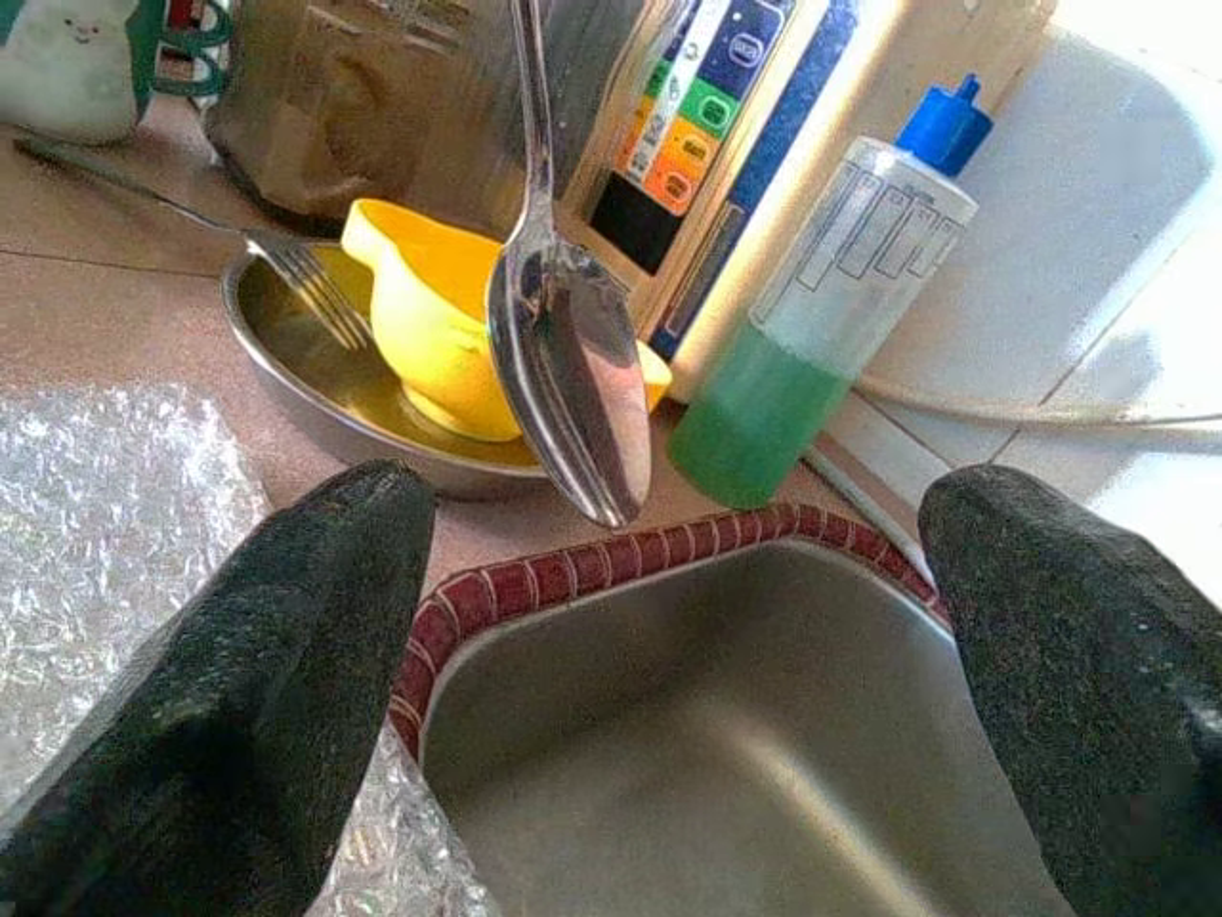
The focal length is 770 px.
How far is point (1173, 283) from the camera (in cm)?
39.8
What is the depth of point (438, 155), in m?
0.402
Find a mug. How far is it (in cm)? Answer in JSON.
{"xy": [79, 58], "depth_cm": 33.6}
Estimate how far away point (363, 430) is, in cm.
23.6
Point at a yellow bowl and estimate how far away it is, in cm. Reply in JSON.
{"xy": [455, 396], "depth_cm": 28.4}
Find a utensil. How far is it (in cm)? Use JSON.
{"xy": [325, 371], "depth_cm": 29.2}
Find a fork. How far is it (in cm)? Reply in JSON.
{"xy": [281, 249], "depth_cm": 30.4}
